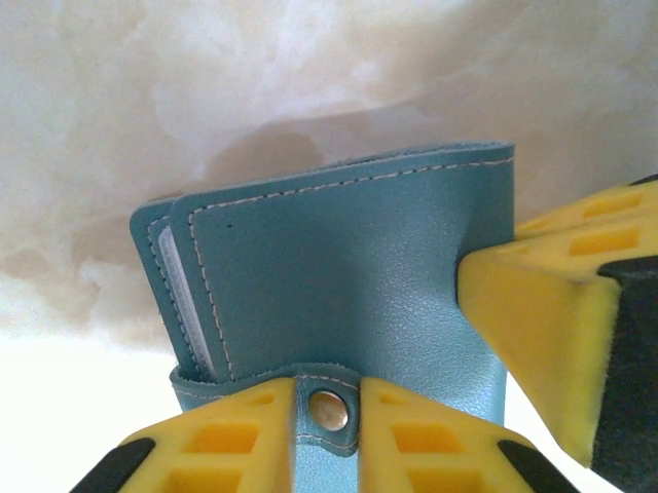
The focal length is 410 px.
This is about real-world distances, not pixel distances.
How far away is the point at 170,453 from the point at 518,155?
95 mm

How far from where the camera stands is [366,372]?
0.289 feet

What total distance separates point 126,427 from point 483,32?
13.3 cm

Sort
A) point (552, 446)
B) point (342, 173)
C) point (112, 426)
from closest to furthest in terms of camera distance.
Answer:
point (342, 173)
point (112, 426)
point (552, 446)

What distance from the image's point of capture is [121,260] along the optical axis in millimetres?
93

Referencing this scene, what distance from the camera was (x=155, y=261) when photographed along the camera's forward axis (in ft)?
0.273

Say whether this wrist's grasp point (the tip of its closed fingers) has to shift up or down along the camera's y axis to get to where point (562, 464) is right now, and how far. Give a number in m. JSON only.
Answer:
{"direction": "down", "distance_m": 0.042}

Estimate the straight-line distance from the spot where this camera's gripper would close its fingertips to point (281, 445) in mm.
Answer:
30

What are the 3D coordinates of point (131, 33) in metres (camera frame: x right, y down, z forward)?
(-0.037, -0.042, 0.077)

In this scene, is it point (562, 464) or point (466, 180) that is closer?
point (466, 180)

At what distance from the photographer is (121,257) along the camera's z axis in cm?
9.3

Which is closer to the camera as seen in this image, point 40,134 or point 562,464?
point 40,134

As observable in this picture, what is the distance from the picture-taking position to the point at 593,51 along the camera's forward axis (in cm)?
9.0

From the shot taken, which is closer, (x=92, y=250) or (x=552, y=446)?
(x=92, y=250)

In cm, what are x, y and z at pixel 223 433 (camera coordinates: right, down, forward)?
(-1.8, 3.3, 7.2)

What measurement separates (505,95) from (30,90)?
9.9 cm

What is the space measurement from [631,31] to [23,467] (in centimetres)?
18.9

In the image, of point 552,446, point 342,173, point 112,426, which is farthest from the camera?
point 552,446

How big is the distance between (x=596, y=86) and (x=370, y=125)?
5.4 centimetres

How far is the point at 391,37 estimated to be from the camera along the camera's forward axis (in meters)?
0.083

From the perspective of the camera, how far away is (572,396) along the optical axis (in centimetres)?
6.3

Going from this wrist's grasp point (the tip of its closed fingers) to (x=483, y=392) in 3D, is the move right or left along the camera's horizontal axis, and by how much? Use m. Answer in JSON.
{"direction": "right", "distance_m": 0.037}

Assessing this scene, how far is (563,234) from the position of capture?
75 mm

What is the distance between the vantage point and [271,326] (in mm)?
82

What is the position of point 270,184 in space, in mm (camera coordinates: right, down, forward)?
(-9, -12, 74)

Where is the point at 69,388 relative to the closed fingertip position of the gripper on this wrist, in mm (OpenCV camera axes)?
(-67, 2, 10)

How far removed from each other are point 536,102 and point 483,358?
0.060 meters
